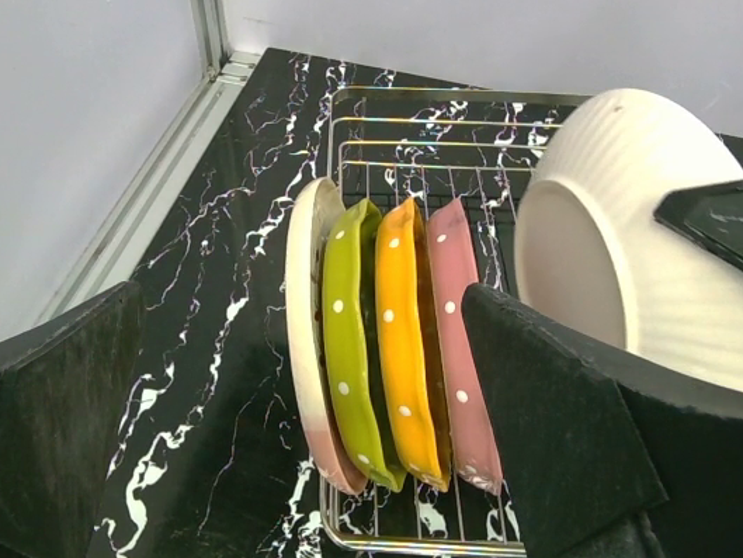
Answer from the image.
[request] gripper pushed 0.2 meters where it points... still short of the pink plate at column 455, row 270? Answer in JSON.
[reply] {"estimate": false}
[request] gripper pushed 0.2 meters where it points... still short of the lime-green plate at column 349, row 267? Answer in JSON.
[reply] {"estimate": false}
[request] teleop check: sideways distance from claw to the lime-green plate at column 349, row 267? In m, please. No need to be exact. Answer in JSON. Positive means left.
[reply] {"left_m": -0.02}
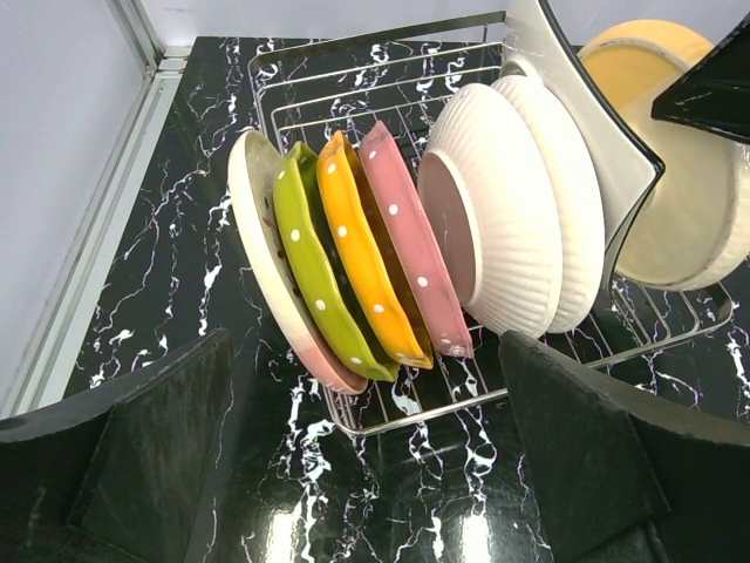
[request] gripper pushed 0.4 meters where it points... still short of the glossy cream-rimmed round plate at column 249, row 155? Answer in JSON.
[reply] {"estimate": false}
[request] teleop check: sideways distance from claw to the glossy cream-rimmed round plate at column 249, row 155? In m, please. No need to be exact. Answer in JSON. Use signs: + is left.
[reply] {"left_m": 0.08}
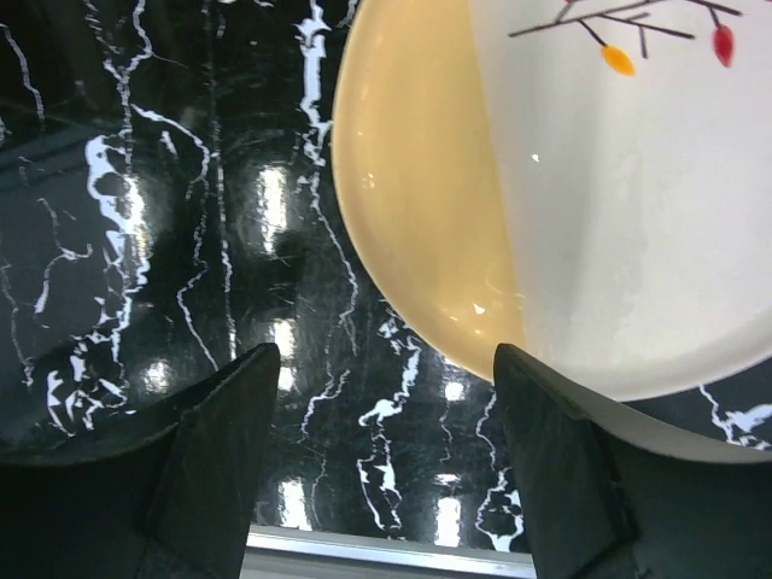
[request] gripper pushed 0.034 meters where it points... still short of the glossy cream-rimmed round plate at column 414, row 163? Answer in JSON.
[reply] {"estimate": true}
[request] teleop check: sideways distance from claw to the glossy cream-rimmed round plate at column 414, row 163? In m, please. No need to be exact. Answer in JSON. Use signs: + is left.
[reply] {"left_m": -0.01}
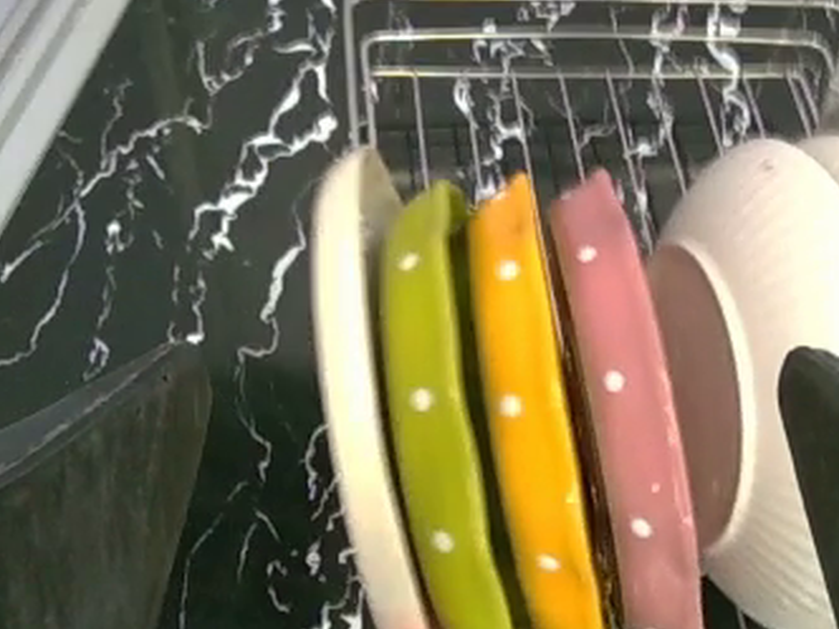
[request] gripper pushed 0.057 meters where it points... still short of the orange plate at column 514, row 309? Answer in JSON.
[reply] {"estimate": true}
[request] teleop check: sideways distance from claw to the glossy cream-rimmed round plate at column 355, row 203? In m, please. No need to be exact. Answer in JSON. Positive means left.
[reply] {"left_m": 0.05}
